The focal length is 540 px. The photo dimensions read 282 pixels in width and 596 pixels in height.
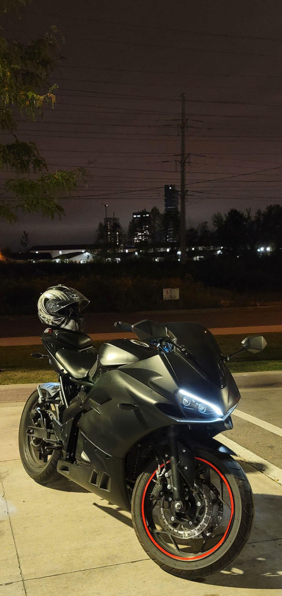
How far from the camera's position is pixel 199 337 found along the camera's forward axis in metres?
3.27

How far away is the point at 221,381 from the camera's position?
123 inches

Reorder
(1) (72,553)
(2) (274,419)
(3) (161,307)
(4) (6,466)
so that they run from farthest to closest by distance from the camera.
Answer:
(3) (161,307), (2) (274,419), (4) (6,466), (1) (72,553)

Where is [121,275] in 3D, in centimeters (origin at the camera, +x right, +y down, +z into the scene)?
(-135, -155, 3781)

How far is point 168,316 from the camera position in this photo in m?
24.7

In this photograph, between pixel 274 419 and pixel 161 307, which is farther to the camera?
pixel 161 307

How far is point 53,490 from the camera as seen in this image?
457cm

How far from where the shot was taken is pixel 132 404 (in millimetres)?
3158

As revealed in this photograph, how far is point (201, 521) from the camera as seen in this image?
10.2 feet

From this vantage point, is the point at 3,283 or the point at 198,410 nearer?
the point at 198,410

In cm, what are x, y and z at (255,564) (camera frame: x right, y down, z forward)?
(73, 168, 339)

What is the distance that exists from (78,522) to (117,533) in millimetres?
345

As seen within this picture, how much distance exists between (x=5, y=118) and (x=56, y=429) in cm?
747

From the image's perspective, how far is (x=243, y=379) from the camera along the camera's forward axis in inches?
348

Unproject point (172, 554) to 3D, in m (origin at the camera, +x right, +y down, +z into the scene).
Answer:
(0.19, 1.51, 3.16)

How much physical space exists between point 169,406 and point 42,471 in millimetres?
1983

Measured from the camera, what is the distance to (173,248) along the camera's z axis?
220 feet

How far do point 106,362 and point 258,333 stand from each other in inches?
540

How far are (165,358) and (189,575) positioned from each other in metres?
1.26

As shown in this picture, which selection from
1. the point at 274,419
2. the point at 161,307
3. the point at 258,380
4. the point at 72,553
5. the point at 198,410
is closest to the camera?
the point at 198,410

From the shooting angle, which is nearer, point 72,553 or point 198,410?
point 198,410

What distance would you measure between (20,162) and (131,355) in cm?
770

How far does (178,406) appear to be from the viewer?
295 cm
